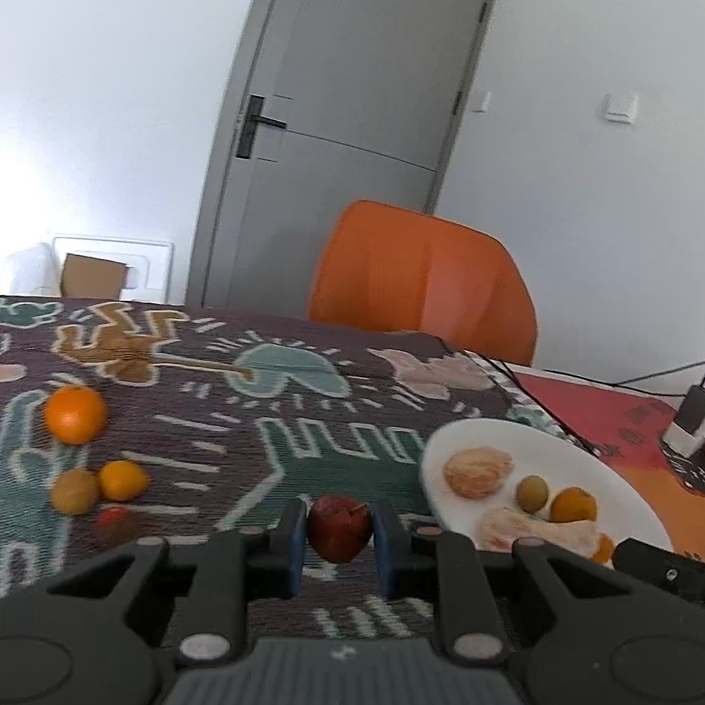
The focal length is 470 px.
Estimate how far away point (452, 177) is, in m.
1.618
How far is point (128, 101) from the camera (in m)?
1.225
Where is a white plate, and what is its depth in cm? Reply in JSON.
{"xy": [624, 514], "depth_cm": 31.5}
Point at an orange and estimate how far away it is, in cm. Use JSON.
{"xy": [74, 412], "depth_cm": 26.0}
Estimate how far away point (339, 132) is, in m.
1.498
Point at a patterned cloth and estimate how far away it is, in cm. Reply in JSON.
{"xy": [241, 415], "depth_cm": 35.2}
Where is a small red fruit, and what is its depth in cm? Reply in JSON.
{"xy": [339, 525], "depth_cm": 13.0}
